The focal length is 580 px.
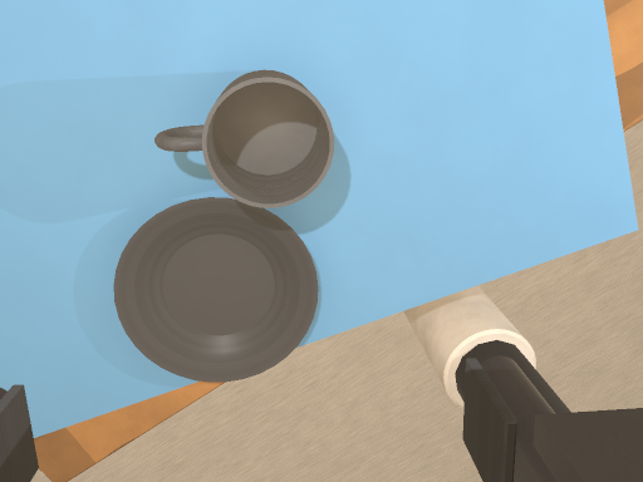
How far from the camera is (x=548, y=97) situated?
0.485 meters

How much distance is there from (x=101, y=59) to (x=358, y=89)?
0.657ft

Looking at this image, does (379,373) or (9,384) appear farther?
(379,373)

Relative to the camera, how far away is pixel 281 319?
51.5 cm

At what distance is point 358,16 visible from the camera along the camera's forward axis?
0.449 meters

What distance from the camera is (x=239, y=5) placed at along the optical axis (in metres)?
0.437

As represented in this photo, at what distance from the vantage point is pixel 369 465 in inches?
64.98

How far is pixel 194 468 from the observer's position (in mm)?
1594

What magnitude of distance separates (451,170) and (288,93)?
15.4 centimetres

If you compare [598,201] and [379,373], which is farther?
[379,373]

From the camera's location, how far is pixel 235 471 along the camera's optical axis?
1.610 metres

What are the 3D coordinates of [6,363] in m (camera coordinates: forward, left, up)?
(0.514, 0.275, -0.107)

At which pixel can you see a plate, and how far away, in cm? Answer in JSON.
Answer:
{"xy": [215, 289], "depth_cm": 50.7}

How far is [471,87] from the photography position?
47.6 centimetres

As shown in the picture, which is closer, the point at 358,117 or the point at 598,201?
the point at 358,117

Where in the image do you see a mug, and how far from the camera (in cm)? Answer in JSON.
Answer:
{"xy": [261, 139], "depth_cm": 46.8}

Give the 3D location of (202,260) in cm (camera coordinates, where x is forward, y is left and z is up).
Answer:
(49.7, 10.1, -1.6)

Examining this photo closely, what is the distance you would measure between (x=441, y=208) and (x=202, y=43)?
241 mm

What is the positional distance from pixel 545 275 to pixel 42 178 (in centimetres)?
132.8
